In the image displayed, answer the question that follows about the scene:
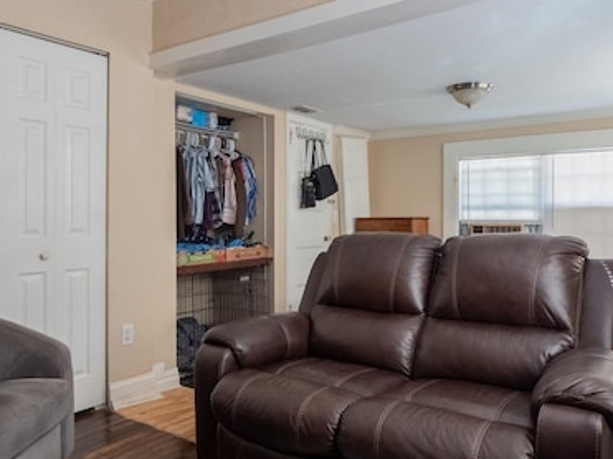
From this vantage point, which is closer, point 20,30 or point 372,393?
point 372,393

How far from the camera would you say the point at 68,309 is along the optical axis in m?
2.96

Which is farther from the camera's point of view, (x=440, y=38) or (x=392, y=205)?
(x=392, y=205)

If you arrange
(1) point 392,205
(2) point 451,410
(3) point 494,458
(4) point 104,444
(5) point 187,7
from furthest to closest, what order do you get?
(1) point 392,205, (5) point 187,7, (4) point 104,444, (2) point 451,410, (3) point 494,458

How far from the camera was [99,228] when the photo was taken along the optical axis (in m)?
3.11

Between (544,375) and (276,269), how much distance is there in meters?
3.19

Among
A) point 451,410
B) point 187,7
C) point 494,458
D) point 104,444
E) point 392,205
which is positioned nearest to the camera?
point 494,458

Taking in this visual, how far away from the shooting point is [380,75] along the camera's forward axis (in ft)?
12.5

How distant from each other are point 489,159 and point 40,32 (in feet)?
14.8

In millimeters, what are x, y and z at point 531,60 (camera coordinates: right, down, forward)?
(1520, -1142, 3401)

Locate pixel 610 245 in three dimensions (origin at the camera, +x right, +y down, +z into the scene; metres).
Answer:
(2.96, 0.15, 4.87)

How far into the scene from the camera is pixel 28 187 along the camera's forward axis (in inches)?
110

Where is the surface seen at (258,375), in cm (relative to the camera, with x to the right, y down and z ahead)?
(-19, 61, 214)

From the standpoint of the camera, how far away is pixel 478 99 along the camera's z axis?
414cm

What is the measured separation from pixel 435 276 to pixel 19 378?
185 cm

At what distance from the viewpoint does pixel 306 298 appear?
9.21 ft

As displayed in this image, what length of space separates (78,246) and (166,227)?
25.4 inches

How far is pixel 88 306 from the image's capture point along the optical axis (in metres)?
3.06

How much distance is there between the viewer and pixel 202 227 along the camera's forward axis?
4.12 metres

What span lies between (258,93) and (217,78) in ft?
1.77

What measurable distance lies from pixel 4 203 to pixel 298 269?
9.34 ft

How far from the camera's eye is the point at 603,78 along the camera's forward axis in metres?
3.79

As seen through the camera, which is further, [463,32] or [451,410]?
[463,32]
